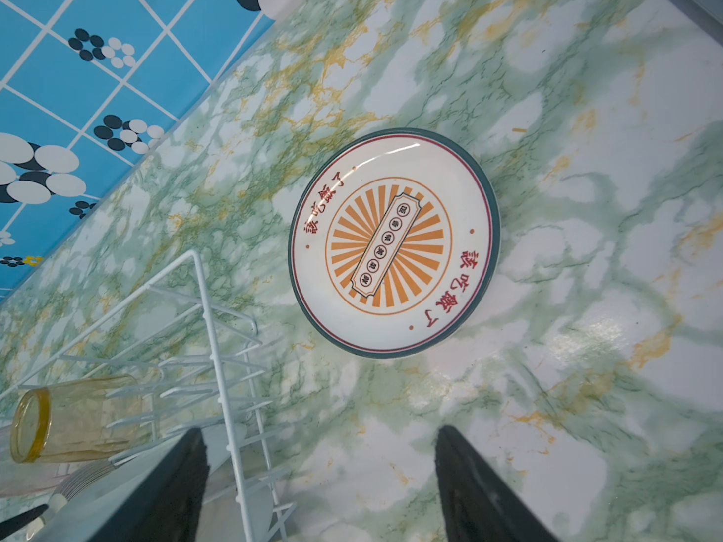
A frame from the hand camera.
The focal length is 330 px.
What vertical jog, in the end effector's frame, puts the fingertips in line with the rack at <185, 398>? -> Down by 8.7 in
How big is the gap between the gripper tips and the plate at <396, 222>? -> 8.3 in
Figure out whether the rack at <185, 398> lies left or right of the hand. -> Left
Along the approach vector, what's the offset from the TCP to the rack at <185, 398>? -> 8.3 in
